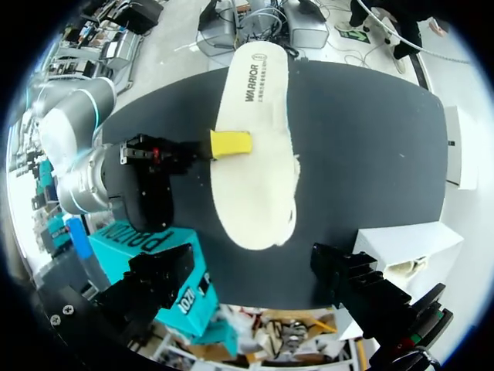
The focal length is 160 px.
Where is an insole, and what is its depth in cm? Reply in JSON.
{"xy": [255, 139], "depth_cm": 15.4}
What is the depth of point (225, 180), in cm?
16.1
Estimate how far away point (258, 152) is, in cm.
15.4
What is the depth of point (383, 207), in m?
0.29
